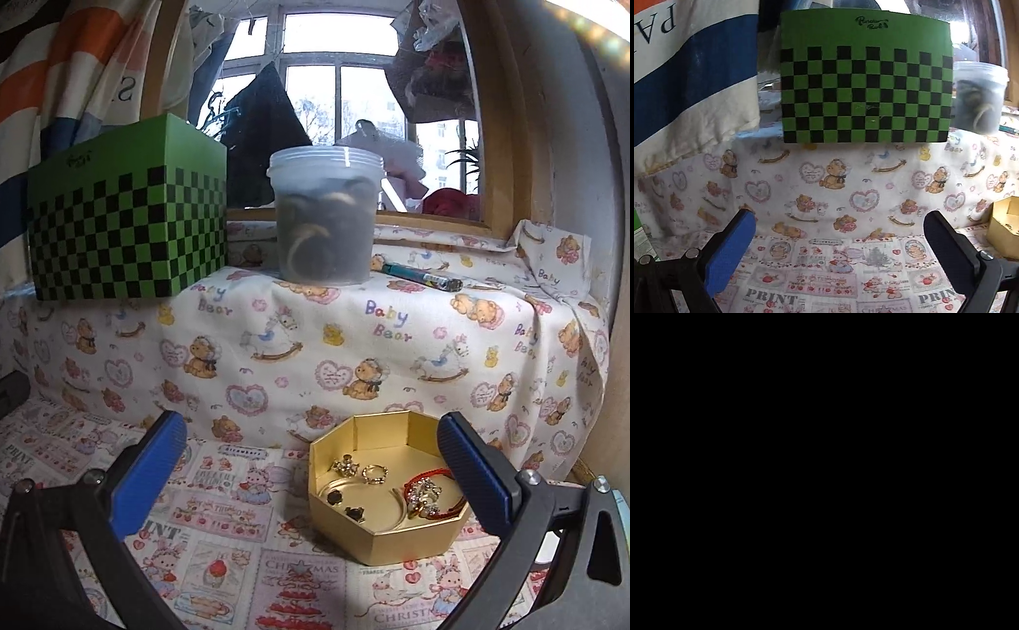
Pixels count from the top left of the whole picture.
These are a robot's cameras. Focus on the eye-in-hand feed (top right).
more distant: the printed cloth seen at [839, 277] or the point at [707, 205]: point at [707, 205]
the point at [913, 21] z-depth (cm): 14.5
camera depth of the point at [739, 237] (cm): 8.8
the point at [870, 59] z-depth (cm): 16.2
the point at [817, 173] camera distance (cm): 22.5
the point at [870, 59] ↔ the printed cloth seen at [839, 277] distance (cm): 22.4
